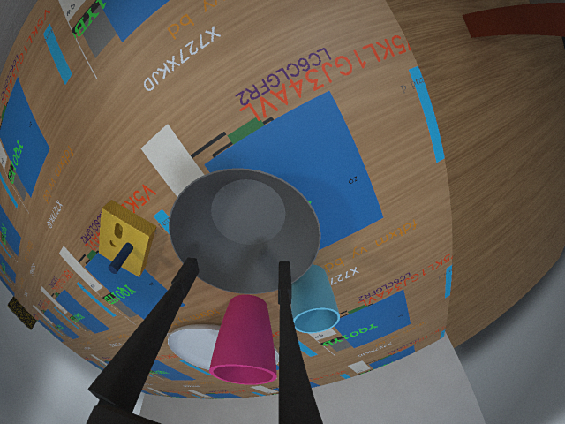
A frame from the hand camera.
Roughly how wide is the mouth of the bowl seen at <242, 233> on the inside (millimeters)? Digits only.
132

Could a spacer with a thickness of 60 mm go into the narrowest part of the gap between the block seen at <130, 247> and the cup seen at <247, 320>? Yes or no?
yes

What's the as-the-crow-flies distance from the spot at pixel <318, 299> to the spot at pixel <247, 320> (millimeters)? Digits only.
98

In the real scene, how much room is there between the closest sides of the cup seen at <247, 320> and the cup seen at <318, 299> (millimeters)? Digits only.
41

